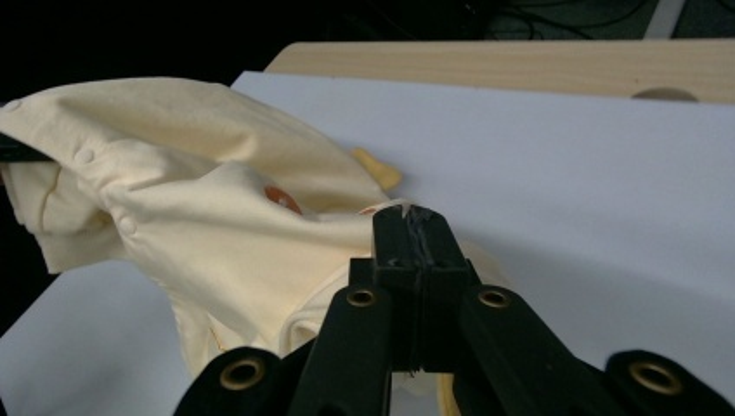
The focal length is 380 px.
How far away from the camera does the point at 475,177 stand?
0.313 m

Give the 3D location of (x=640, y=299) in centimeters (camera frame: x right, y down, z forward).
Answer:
(15.9, 5.3, 21.8)

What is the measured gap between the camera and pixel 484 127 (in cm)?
34.0

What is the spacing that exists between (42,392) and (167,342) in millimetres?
164

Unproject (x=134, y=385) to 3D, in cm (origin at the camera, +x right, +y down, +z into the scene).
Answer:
(-21.1, 16.2, 33.9)

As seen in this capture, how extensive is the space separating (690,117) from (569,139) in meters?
0.077

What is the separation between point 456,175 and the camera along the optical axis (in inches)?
12.68

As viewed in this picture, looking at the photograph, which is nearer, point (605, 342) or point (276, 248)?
point (276, 248)

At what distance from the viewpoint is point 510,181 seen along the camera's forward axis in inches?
11.71

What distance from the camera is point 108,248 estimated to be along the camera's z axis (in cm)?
25.3

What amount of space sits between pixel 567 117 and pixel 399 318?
0.298 m

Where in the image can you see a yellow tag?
(377, 167)

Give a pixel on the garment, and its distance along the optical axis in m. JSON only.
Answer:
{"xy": [174, 163], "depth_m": 0.187}

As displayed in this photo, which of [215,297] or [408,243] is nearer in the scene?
[408,243]

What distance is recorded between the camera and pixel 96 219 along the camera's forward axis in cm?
23.4

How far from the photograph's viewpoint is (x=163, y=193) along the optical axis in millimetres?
174

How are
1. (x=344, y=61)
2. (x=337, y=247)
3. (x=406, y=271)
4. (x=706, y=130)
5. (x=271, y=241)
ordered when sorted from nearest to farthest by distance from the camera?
(x=406, y=271), (x=337, y=247), (x=271, y=241), (x=706, y=130), (x=344, y=61)

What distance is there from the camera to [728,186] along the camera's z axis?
0.231 meters

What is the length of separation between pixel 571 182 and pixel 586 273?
0.071m
